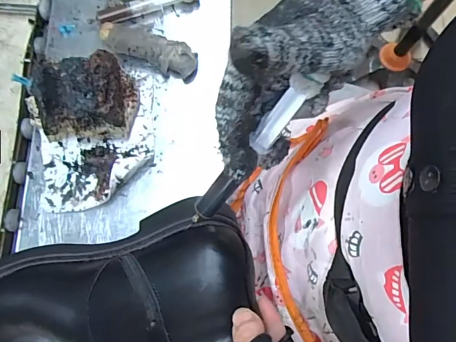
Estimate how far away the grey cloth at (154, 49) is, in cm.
46.0
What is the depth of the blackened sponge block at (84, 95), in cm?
41.0
